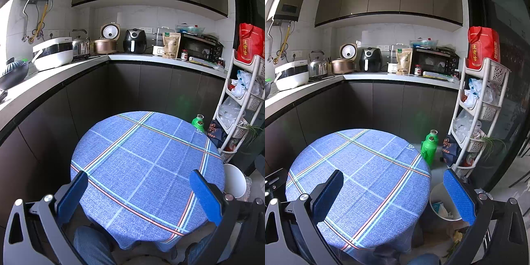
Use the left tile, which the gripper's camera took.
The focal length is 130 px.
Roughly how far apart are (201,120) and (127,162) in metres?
0.924

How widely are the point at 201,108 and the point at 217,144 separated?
0.461m

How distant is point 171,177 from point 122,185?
0.150m

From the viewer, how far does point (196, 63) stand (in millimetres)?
1020

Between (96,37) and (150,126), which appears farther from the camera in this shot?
(96,37)

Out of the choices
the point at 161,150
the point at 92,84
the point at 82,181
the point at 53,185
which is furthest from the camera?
the point at 92,84

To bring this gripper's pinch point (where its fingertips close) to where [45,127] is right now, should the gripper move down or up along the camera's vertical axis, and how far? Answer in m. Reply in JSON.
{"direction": "up", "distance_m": 0.062}

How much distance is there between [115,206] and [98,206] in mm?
43

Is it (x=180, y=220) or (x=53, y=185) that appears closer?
(x=180, y=220)

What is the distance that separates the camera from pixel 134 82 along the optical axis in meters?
1.179

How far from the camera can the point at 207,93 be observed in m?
1.105

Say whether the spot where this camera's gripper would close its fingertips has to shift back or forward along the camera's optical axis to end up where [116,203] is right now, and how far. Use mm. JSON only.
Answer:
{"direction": "forward", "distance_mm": 161}

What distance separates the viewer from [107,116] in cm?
132.9

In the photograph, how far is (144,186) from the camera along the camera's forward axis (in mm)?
334

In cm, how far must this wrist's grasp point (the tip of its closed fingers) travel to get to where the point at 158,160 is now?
29.9

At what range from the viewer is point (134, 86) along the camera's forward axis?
1198 mm

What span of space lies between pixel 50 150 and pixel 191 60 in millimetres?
1417

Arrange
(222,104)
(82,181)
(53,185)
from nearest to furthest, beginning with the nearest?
(82,181) < (53,185) < (222,104)

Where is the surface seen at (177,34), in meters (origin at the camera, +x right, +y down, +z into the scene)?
(0.424, -0.983, 0.903)

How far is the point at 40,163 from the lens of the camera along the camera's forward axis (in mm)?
424

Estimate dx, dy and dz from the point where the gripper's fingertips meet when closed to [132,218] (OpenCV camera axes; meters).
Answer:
(-0.009, 0.175, 0.129)

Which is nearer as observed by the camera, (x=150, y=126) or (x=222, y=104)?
(x=150, y=126)

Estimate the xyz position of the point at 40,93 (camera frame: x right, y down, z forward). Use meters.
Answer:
(-0.372, -0.157, 0.390)

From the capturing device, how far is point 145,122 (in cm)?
58.1

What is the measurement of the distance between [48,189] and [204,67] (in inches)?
59.21

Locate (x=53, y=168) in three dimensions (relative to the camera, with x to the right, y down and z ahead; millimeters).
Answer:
(-394, 173, 514)

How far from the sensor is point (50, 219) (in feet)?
0.154
